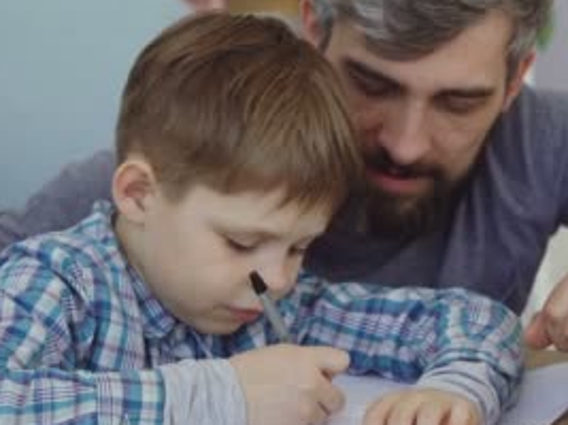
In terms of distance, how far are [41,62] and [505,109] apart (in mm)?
836

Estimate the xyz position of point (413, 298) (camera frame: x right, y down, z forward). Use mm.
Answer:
(102, 68, 1376)

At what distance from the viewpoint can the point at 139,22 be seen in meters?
2.48

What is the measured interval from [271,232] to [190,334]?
0.14 m

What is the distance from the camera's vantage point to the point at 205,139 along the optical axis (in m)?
1.23

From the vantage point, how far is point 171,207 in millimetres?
1250

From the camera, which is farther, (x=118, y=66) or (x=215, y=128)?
(x=118, y=66)

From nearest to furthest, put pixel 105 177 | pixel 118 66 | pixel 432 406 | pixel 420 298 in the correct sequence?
pixel 432 406
pixel 420 298
pixel 105 177
pixel 118 66

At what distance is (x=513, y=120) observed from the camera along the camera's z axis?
1.76m

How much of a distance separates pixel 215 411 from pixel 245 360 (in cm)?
5

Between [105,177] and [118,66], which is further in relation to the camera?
[118,66]

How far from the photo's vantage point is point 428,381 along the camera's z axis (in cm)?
122

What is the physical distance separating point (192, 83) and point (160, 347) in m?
0.20

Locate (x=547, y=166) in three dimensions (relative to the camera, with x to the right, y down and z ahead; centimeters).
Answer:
(26, -5, 175)

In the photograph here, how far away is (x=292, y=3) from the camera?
3.78m

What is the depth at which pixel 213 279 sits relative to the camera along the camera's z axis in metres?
1.23

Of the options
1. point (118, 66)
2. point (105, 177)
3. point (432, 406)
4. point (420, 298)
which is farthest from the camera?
point (118, 66)

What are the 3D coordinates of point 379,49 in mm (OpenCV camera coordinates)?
(85, -145, 1559)

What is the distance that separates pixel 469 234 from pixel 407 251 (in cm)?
7

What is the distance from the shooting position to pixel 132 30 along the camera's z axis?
247 cm

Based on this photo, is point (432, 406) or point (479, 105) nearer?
point (432, 406)

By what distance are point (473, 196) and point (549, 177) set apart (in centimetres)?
8

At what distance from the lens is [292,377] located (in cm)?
118
